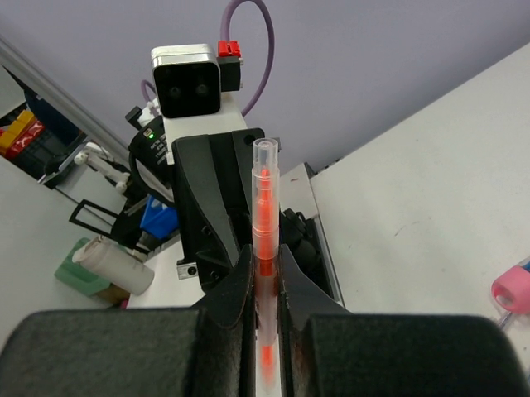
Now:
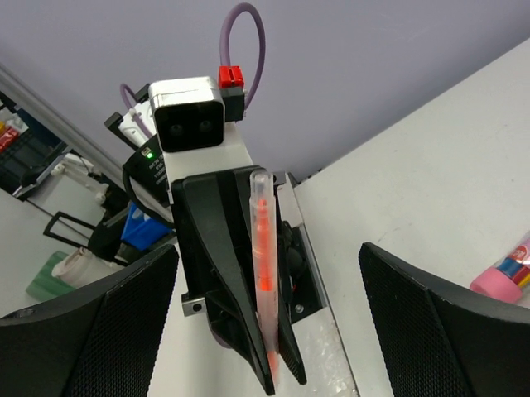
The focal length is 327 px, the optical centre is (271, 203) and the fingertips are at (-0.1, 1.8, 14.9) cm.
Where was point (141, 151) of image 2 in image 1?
[143, 132]
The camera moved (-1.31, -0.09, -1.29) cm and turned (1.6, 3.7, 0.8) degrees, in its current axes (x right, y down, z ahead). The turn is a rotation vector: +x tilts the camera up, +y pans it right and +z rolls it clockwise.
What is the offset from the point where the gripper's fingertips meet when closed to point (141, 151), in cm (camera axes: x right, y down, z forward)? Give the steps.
Same point in image 1: (143, 132)
Lens distortion: small
With the camera's turn undone = (143, 132) rotated by (-1.6, -3.7, -0.8) degrees = (118, 142)
Shift in x = 118 − 141 = -23 px
Pixels from centre = 118 − 271 = -153 px
Depth = (focal length × move right − pixels from centre × move ahead) ÷ shift = (327 × (-1.31) − (-153) × (-1.29)) ÷ (-23) = (-428.37 − 197.37) ÷ (-23) = -625.74 ÷ (-23) = 27.2 cm
Right of the camera = (x − centre x) × depth ÷ focal length = (141 − 271) × 27.2 ÷ 327 = -10.8 cm
Down from the camera = (y − centre y) × depth ÷ focal length = (151 − 203) × 27.2 ÷ 327 = -4.3 cm
Offset = (right, down, depth) − fingertips = (-10.8, -4.3, 27.2) − (-0.1, 1.8, 14.9) = (-10.7, -6.1, 12.3) cm
If I closed now, would that point be between the fingertips? no
